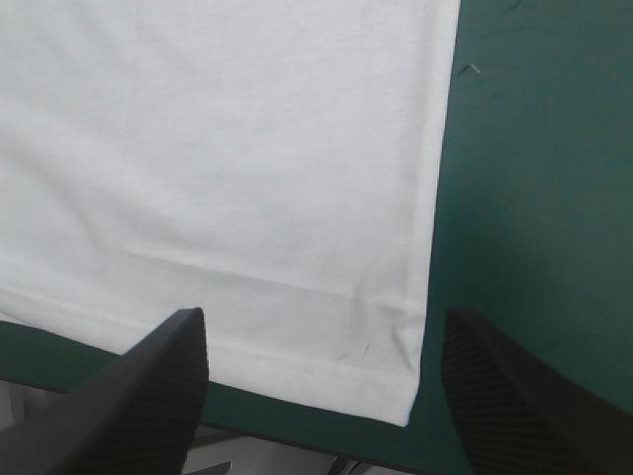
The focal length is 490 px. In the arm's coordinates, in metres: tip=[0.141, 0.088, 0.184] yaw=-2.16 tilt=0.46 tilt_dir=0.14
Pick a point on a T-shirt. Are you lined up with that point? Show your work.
T-shirt: at (229, 158)
Going straight down, the gripper lands at: (388, 280)
Error right in the picture ≈ -0.079 m
Error up in the picture ≈ 0.055 m
Picture right, in the arm's axes = (cos(yaw), sin(yaw)) = (cos(-2.16), sin(-2.16)) = (-0.556, -0.831)
Picture up, in the arm's axes = (-sin(yaw), cos(yaw)) = (0.831, -0.556)
Move = error right * picture right + error up * picture up = -0.079 * (-0.556, -0.831) + 0.055 * (0.831, -0.556) = (0.090, 0.035) m
New position = tip + move = (0.141, 0.088) + (0.090, 0.035) = (0.231, 0.123) m
Length of the move = sqrt(0.090^2 + 0.035^2) = 0.097 m
Lined up (within 0.02 m)? 0.097 >= 0.02, so no
